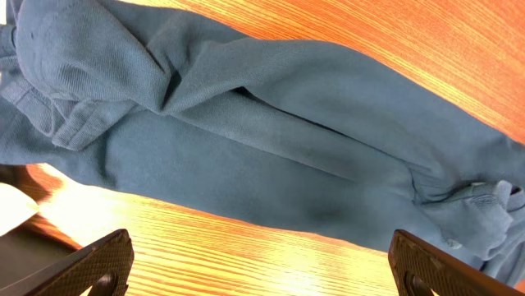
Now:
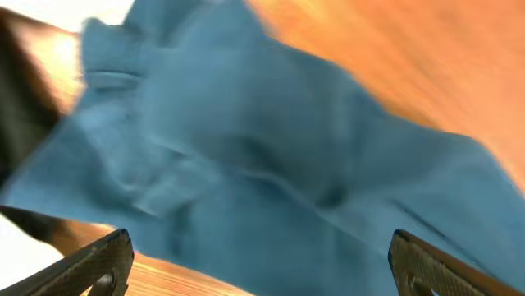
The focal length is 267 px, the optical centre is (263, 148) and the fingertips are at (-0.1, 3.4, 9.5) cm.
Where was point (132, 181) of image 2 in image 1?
[49, 129]
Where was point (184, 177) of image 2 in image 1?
[83, 117]
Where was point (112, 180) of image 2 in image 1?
[39, 131]
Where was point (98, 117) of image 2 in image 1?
[17, 91]
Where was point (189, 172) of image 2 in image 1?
[84, 113]
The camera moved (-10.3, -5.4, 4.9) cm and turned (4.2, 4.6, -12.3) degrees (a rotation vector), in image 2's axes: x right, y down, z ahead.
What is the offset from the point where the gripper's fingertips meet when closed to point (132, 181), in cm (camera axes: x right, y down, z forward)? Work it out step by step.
Same point in image 1: (49, 129)
Lens distortion: small
Corrected for the turn = (49, 129) rotated by (-4.2, -4.6, 12.3) degrees = (21, 98)
Shift in x = 21 - 132 = -111 px
Pixels from centre = 21 - 263 = -242 px
Depth = (focal length · move right - pixels from centre · move ahead) / shift = (267 · (-10.3) - (-242) · 4.9) / (-111) = (-2750.1 - (-1185.8)) / (-111) = -1564.3 / (-111) = 14.1 cm
Right of the camera = (x - centre x) · depth / focal length = (132 - 263) · 14.1 / 267 = -6.9 cm
Down from the camera = (y - centre y) · depth / focal length = (181 - 148) · 14.1 / 267 = 1.7 cm
Offset = (right, down, depth) - fingertips = (-6.9, 1.7, 14.1) - (-0.1, 3.4, 9.5) = (-6.8, -1.7, 4.6) cm
Between the fingers? no
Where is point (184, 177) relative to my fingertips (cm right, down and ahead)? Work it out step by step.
Same point in image 1: (83, 117)
Lens distortion: small
Corrected for the turn = (83, 117) rotated by (-4.2, -4.6, 12.3) degrees = (62, 94)
Shift in x = 62 - 184 = -122 px
Pixels from centre = 62 - 263 = -201 px
Depth = (focal length · move right - pixels from centre · move ahead) / shift = (267 · (-10.3) - (-201) · 4.9) / (-122) = (-2750.1 - (-984.9)) / (-122) = -1765.2 / (-122) = 14.5 cm
Right of the camera = (x - centre x) · depth / focal length = (184 - 263) · 14.5 / 267 = -4.3 cm
Down from the camera = (y - centre y) · depth / focal length = (177 - 148) · 14.5 / 267 = 1.6 cm
Offset = (right, down, depth) - fingertips = (-4.3, 1.6, 14.5) - (-0.1, 3.4, 9.5) = (-4.2, -1.8, 5.0) cm
Between the fingers? no
